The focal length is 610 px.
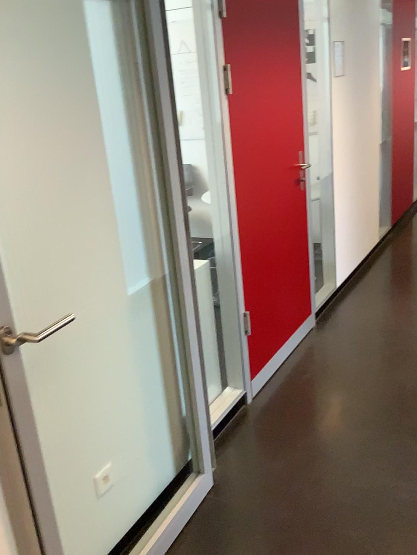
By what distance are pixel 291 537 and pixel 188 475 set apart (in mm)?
477

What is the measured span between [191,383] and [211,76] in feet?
4.18

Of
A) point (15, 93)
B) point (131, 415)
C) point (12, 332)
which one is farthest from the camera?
point (131, 415)

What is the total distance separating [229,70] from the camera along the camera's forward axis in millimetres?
2664

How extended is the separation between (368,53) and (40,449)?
4.04m

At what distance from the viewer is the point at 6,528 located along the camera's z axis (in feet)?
5.19

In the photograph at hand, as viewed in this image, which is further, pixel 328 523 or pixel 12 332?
pixel 328 523

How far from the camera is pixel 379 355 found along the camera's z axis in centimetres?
340

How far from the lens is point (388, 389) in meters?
3.03

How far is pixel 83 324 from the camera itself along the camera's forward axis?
75.8 inches

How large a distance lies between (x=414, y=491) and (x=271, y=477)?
1.81 ft

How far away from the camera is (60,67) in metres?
1.73

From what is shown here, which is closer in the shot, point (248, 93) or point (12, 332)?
point (12, 332)

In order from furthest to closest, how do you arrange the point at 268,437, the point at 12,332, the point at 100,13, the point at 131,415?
the point at 268,437
the point at 131,415
the point at 100,13
the point at 12,332

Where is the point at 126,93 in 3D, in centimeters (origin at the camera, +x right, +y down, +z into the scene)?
(-27, -60, 196)

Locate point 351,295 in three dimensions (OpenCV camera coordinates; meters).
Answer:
(1.02, 0.13, 4.31)

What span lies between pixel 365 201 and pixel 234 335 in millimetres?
2480

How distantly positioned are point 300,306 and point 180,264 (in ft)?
5.51

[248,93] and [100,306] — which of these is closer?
[100,306]

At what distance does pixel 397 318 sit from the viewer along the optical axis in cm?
386

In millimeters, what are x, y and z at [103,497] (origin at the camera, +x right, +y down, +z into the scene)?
(-354, 743, 2062)

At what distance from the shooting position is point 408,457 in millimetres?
2500

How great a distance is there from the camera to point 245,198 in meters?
2.93
